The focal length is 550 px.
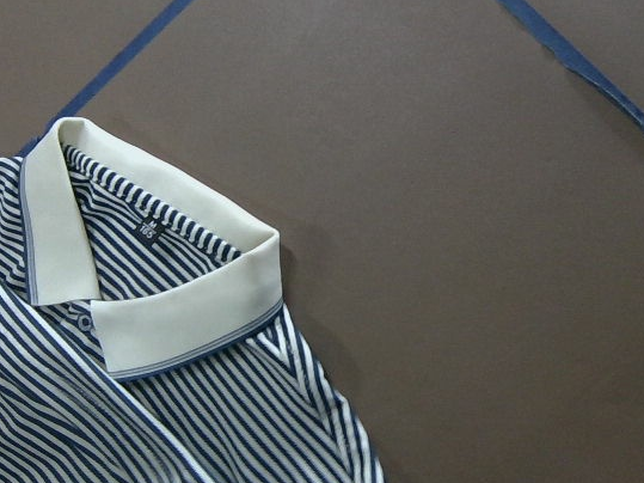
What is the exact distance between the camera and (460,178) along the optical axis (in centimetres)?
28.4

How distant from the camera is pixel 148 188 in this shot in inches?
12.56

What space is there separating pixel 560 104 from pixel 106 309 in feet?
0.880

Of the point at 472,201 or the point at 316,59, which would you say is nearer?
the point at 472,201

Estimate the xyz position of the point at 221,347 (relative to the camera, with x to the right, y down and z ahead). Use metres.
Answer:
(-0.053, 0.056, 0.300)

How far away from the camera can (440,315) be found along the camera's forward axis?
0.919 ft

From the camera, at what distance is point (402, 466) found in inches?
10.95

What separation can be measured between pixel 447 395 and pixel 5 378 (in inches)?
9.69

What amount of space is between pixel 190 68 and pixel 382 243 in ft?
0.530

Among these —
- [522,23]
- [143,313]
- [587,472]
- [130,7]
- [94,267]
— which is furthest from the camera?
[130,7]

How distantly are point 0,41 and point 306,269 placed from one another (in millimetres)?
274

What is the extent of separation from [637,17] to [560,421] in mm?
203

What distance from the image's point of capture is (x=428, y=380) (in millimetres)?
278

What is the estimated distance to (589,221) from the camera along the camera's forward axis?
0.264 m

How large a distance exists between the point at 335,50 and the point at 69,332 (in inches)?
8.77

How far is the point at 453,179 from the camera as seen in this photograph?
28.5 cm

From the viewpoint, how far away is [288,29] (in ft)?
1.057

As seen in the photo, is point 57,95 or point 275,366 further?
point 57,95

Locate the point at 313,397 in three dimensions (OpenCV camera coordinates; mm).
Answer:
(-4, 80, 286)

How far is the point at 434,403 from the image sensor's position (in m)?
0.277

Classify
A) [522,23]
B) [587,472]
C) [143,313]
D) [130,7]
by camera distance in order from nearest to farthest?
[587,472] < [522,23] < [143,313] < [130,7]

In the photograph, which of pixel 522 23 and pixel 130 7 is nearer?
pixel 522 23

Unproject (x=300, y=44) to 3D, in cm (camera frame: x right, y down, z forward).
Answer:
(-1.2, -11.4, 31.9)
